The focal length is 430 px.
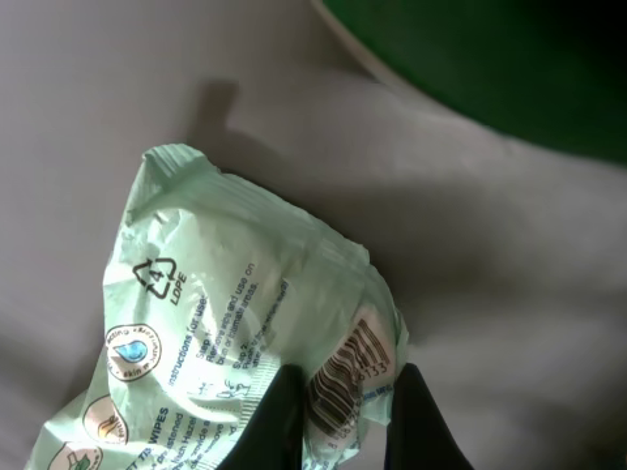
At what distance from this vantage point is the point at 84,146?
0.10m

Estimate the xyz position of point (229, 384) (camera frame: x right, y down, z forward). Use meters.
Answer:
(-0.017, 0.031, 0.088)

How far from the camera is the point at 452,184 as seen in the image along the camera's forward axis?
0.09m

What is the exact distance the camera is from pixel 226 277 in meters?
0.08

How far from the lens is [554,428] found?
0.11 meters

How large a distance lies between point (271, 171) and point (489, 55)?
50mm

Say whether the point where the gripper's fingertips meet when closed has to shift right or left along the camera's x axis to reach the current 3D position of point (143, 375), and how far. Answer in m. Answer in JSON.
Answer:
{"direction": "left", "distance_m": 0.038}

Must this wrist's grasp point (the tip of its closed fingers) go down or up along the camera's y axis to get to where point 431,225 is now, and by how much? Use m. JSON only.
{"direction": "up", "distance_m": 0.036}

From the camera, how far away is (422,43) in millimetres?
82

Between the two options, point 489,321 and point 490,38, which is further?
point 489,321

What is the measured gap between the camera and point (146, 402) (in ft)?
0.31

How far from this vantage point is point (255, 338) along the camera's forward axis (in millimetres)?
85

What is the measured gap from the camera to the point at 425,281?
0.329ft

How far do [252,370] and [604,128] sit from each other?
86 millimetres

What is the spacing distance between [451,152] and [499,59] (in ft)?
0.07

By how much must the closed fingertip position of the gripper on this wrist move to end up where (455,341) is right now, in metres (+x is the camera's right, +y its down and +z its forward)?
(0.034, -0.007, 0.010)

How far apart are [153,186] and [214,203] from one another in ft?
0.05

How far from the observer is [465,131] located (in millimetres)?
87

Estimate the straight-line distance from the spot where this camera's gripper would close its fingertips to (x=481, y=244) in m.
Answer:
0.05

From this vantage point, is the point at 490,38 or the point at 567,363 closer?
the point at 490,38

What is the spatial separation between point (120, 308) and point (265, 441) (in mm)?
46

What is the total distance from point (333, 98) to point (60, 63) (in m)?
0.06

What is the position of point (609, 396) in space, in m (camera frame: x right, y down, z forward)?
(0.074, 0.040, 0.103)

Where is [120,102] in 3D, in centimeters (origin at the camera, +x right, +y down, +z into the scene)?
(-4.2, -2.9, 9.4)
